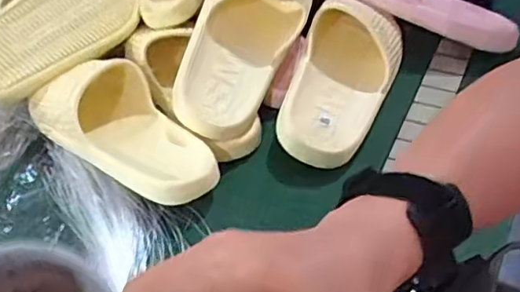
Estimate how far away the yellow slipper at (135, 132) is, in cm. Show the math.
Edges: (69, 69), (186, 204)
Actual span across the line of sight ≈ 17.5 cm
Span in the image = √((186 - 69)² + (204 - 69)²) = 179 px
Focal length ≈ 580 px
Depth = focal length × actual span / span in the image = 580 × 17.5 / 179 = 56.7 cm
